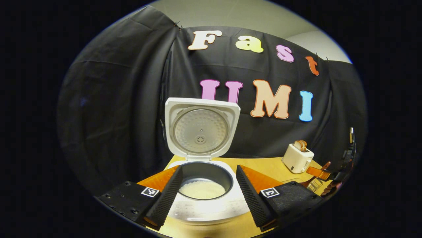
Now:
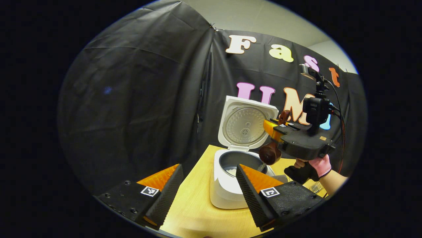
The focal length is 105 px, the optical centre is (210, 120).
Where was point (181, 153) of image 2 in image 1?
[150, 162]
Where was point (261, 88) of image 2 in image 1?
[227, 83]
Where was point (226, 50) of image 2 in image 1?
[189, 47]
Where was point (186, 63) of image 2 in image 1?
[141, 66]
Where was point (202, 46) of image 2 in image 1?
[161, 46]
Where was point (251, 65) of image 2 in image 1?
[215, 59]
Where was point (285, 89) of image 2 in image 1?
[255, 82]
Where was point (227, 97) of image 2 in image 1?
[168, 99]
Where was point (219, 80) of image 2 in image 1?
[179, 80]
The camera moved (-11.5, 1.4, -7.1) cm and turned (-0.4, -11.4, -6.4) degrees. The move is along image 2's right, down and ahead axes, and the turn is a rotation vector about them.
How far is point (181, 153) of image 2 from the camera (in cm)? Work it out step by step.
Match in image 1: (150, 162)
Lens distortion: too large to triangulate
Depth by eye ≈ 76.4 cm
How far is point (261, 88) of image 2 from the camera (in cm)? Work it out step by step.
Match in image 1: (227, 83)
Lens distortion: too large to triangulate
Depth by eye ≈ 70.8 cm
